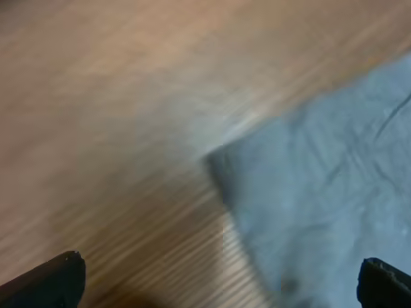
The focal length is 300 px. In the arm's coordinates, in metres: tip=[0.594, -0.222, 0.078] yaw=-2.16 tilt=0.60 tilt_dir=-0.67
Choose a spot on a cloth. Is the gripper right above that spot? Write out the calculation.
Cloth: pixel (368, 182)
Where the gripper would land: (214, 241)
Error right in the picture ≈ 0.095 m
Error up in the picture ≈ 0.035 m
Picture right, in the arm's axes = (cos(yaw), sin(yaw)) = (cos(-2.16), sin(-2.16)) = (-0.556, -0.831)
Picture up, in the arm's axes = (-sin(yaw), cos(yaw)) = (0.831, -0.556)
Move = error right * picture right + error up * picture up = 0.095 * (-0.556, -0.831) + 0.035 * (0.831, -0.556) = (-0.024, -0.098) m
Goal = tip + move = (0.594, -0.222) + (-0.024, -0.098) = (0.570, -0.320) m
Length of the move = sqrt((-0.024)^2 + (-0.098)^2) = 0.101 m
Lined up (within 0.02 m)? 0.101 >= 0.02, so no
